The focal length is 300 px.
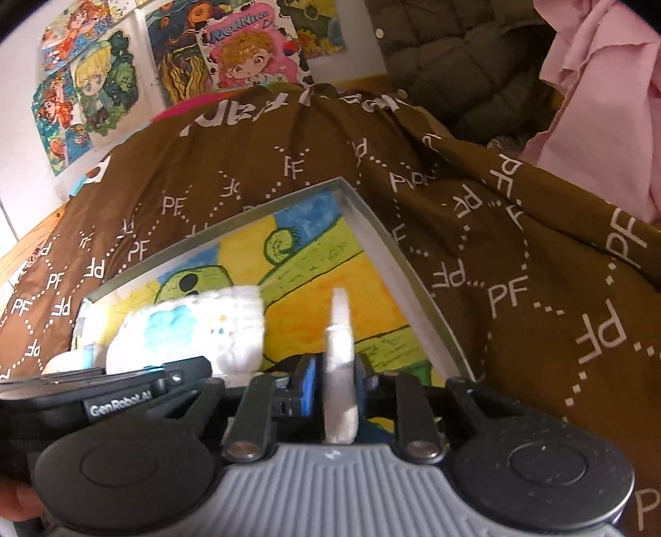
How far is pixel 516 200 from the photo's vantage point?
186 millimetres

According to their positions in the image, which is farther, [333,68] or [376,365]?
[333,68]

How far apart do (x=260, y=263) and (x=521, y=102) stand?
0.384 metres

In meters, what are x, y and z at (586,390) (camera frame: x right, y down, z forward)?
(0.132, 0.054, 0.112)

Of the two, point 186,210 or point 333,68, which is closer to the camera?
point 186,210

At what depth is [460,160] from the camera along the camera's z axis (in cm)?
24.2

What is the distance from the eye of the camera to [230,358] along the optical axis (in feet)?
0.639

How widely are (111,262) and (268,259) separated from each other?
0.232m

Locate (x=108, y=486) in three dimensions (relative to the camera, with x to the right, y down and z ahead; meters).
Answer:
(-0.041, 0.036, 0.035)

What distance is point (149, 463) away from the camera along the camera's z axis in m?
0.045

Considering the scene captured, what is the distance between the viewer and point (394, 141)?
32.4 centimetres

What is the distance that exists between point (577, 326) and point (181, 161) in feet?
1.510

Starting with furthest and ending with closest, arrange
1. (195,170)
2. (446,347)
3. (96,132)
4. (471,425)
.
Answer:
(96,132) > (195,170) > (446,347) > (471,425)

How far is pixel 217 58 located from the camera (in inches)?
23.69

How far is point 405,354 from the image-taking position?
0.694 ft

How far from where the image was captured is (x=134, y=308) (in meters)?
0.302

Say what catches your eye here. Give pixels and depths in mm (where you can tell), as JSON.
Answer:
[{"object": "thin white cloth", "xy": [341, 331]}, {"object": "box", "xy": [393, 264], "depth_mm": 241}]

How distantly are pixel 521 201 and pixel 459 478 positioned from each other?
0.653 feet
